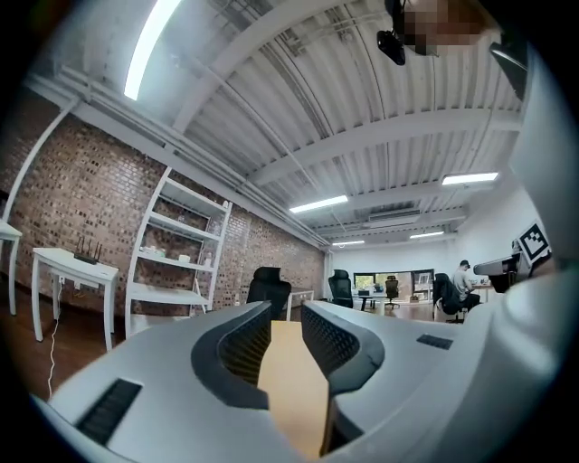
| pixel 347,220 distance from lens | 13.7 ft |
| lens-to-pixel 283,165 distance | 6.8 ft |
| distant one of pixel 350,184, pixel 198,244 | pixel 350,184 |
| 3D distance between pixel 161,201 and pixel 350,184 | 10.8 ft |
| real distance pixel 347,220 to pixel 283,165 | 9.8 ft |
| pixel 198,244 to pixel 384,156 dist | 10.9 ft |
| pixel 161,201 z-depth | 5.0 ft |
